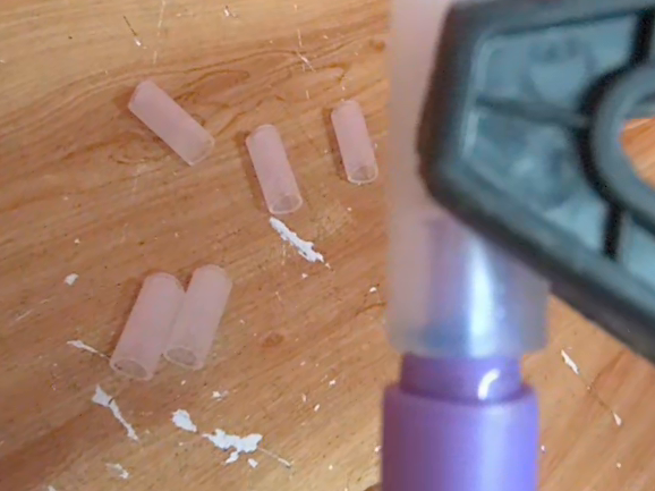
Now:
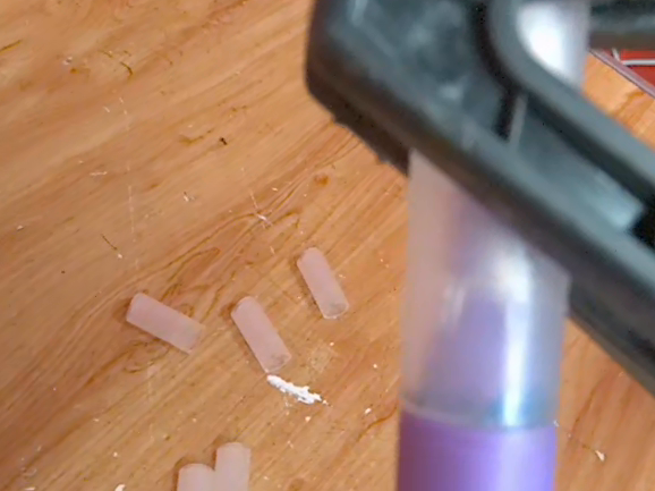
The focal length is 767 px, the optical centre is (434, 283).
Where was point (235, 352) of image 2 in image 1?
[240, 181]
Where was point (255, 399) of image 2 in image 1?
[250, 236]
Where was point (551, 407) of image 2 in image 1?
moved
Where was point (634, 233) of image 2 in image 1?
moved
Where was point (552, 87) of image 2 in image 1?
moved
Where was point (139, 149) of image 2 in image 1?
out of view
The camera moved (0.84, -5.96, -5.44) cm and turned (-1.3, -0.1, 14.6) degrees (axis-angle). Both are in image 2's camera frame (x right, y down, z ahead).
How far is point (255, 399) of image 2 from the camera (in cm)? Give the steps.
In image 1: (250, 236)
Lens distortion: small, but non-square pixels can throw off triangulation
Depth by eye ≈ 38.2 cm
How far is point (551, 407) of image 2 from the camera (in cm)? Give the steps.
In image 1: it moved, so can't triangulate
Depth by eye ≈ 7.0 cm
